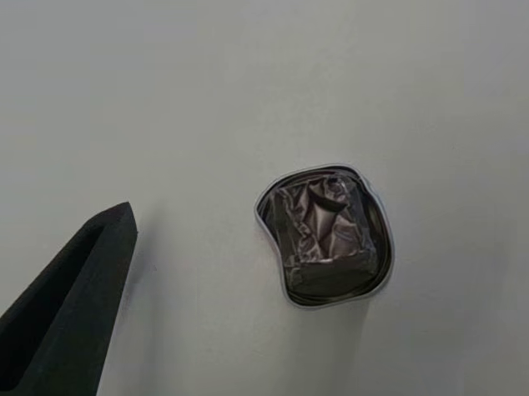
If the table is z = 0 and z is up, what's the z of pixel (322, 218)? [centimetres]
2.4

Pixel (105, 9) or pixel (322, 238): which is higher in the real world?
pixel (322, 238)

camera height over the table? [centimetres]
13.5

